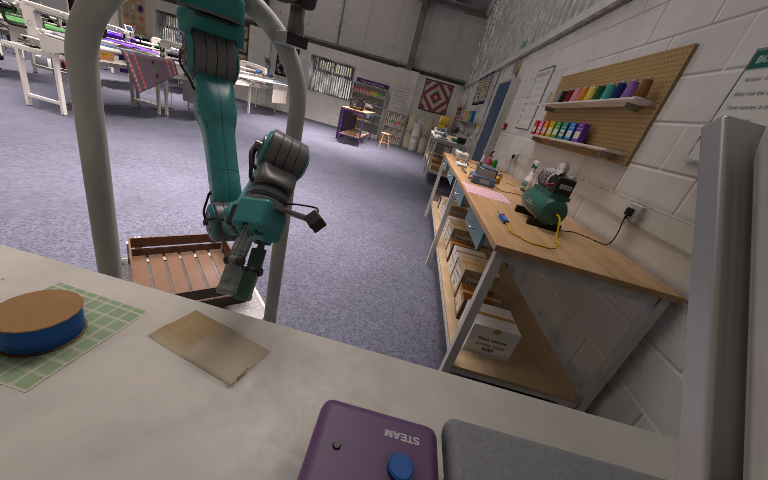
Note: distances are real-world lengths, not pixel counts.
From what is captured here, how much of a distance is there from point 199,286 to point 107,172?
0.811m

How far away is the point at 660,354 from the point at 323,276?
6.253ft

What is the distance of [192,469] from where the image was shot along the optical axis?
30.6 cm

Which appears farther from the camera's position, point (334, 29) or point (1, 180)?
point (334, 29)

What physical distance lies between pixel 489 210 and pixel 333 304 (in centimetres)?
114.8

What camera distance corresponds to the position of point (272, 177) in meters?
0.476

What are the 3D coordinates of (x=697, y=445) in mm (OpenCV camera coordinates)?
(100, 66, 97)

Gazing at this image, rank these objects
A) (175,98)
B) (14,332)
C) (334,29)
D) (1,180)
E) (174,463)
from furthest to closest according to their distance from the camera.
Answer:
(334,29), (175,98), (1,180), (14,332), (174,463)

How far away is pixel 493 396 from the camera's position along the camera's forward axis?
19.29 inches

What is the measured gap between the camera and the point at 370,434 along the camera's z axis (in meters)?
0.292

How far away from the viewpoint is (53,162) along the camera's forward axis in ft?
9.268

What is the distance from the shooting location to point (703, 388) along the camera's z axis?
10.0 cm

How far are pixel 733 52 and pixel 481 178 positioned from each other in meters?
1.276

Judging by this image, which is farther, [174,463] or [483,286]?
[483,286]

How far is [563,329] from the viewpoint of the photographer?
6.028 feet

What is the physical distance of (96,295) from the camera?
0.467 metres

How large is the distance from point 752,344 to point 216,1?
3.321ft

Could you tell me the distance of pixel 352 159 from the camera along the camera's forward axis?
6568mm

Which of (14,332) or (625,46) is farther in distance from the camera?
(625,46)

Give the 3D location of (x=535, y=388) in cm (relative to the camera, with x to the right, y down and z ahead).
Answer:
(72.5, 71.1, 144.8)

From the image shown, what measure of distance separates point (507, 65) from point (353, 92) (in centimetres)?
678.2

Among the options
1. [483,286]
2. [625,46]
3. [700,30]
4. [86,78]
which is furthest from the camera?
[625,46]

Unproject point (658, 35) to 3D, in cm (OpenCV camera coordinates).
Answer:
(158.4, -118.0, 174.6)
